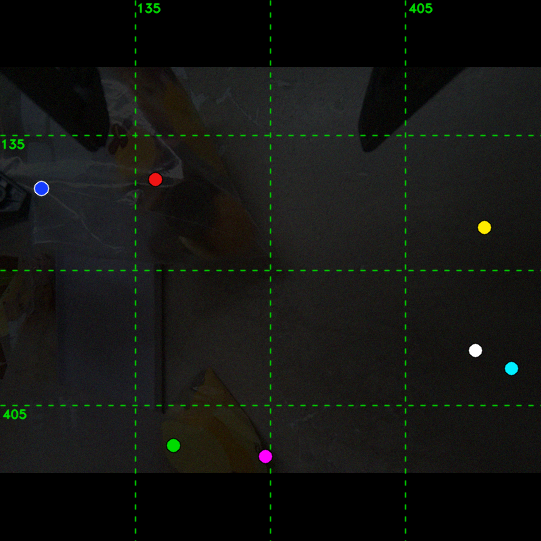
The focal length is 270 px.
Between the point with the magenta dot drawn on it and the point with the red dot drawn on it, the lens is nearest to the point with the red dot drawn on it.
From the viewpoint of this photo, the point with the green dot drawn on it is 13.1 centimeters away.
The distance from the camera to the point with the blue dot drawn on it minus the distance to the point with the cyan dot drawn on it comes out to 3.5 centimeters.
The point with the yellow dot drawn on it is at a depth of 13.8 centimeters.
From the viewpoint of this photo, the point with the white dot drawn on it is 13.7 centimeters away.
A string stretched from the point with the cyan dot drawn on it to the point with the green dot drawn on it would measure 15.8 centimeters.
